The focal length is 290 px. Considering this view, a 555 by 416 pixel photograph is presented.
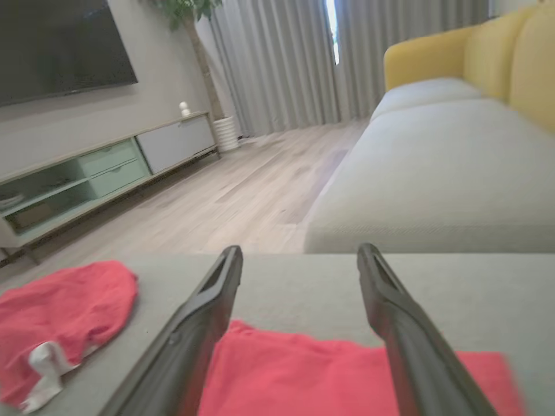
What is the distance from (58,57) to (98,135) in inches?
21.81

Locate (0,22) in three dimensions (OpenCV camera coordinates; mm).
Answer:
(-1649, -1110, 1775)

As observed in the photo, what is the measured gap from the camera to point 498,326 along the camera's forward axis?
212 millimetres

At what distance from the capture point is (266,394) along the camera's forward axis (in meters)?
0.17

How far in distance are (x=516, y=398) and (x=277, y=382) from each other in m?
0.15

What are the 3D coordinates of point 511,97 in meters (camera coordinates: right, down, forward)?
(0.957, -0.455, 1.118)

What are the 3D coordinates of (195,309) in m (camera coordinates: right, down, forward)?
(-0.023, 0.028, 0.079)

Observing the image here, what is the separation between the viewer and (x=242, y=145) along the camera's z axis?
11.694 ft

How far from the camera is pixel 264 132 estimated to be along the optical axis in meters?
3.96

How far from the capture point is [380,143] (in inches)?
33.59

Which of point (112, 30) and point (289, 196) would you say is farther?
point (112, 30)

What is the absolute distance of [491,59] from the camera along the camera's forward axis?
1322 mm

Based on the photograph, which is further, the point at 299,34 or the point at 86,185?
the point at 299,34

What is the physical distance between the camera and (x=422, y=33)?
283.3cm

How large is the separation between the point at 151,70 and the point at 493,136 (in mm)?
2979

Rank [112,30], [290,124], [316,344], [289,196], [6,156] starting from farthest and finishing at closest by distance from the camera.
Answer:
[290,124]
[112,30]
[6,156]
[289,196]
[316,344]

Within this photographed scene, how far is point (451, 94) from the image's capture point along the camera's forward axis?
1402 millimetres

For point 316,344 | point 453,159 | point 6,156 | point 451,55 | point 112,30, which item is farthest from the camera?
point 112,30

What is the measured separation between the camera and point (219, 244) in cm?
131.9

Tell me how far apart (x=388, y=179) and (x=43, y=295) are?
0.60m

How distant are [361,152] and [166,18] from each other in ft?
10.24

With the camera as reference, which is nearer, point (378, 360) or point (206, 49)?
point (378, 360)

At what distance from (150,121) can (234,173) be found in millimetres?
1034
